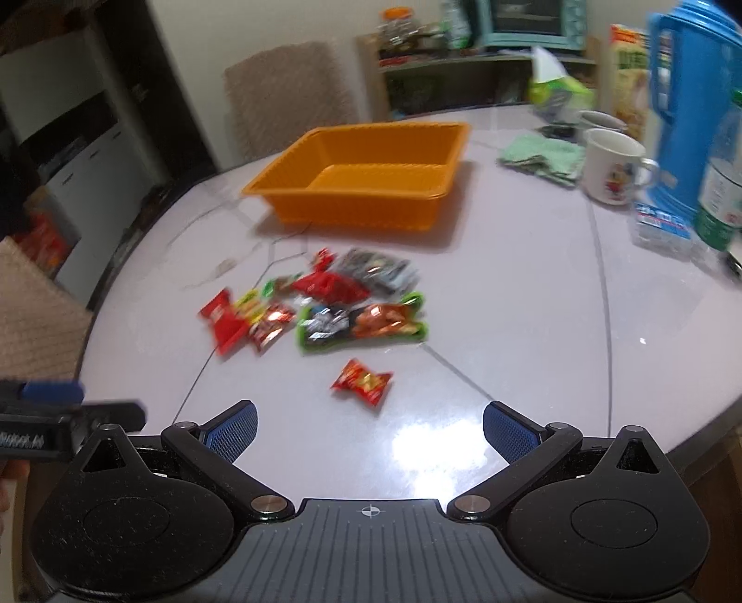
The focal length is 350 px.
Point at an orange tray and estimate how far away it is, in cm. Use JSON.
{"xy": [372, 174], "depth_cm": 50.9}
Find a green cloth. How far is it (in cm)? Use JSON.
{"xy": [555, 160], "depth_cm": 41.1}
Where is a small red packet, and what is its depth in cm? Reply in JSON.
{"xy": [356, 377], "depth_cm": 27.4}
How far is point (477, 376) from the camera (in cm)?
27.3
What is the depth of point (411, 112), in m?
1.281
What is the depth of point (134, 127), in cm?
220.4
